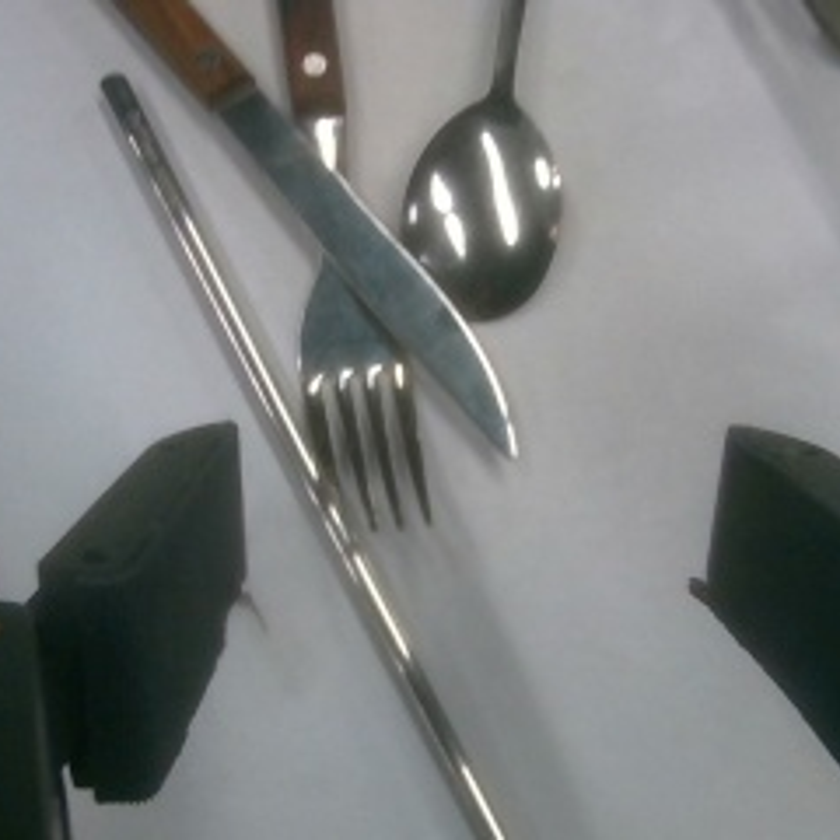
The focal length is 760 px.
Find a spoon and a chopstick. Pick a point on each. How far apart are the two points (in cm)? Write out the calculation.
Spoon: at (481, 187), depth: about 17.6 cm
Chopstick: at (264, 404), depth: about 16.9 cm
Difference in the image plane: about 7.0 cm
Depth difference = 17.6 - 16.9 = 0.7 cm
Distance = sqrt(difference in the image plane^2 + depth difference^2) = sqrt(7.0^2 + 0.7^2) = 7.0 cm
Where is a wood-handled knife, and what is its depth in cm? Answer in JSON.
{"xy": [369, 225], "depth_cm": 17.6}
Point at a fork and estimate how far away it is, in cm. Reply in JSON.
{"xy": [379, 428], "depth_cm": 16.7}
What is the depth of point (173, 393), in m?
0.168
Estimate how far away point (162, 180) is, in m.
0.179
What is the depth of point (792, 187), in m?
0.200
